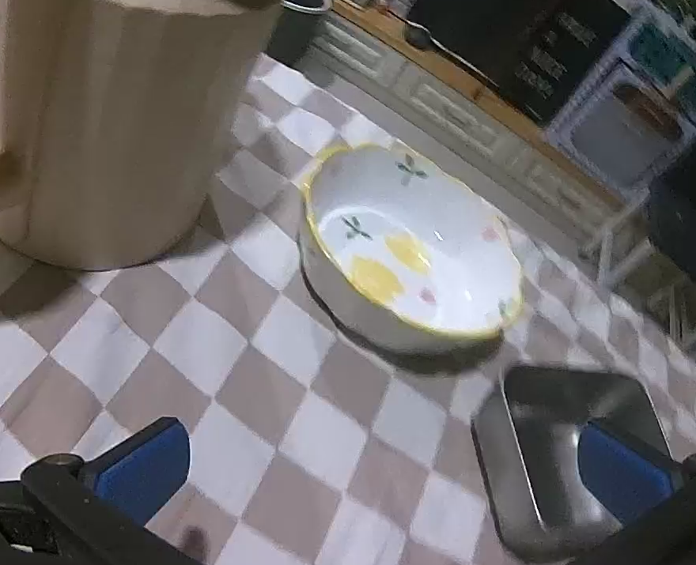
What is the depth value of the spot at (612, 442)? (in cm) A rough figure will do. 12 cm
distance camera the floral bowl
(in cm) A rough figure will do. (Use 'skip' if it's out of view.) 39 cm
The beige jug at (85, 50) and the spot at (633, 303): which of them is farther from the lens? (Use 'skip' if it's out of view.) the spot at (633, 303)
In this picture, how far from the camera is the spot at (9, 85)? (in cm) A rough figure will do. 19 cm
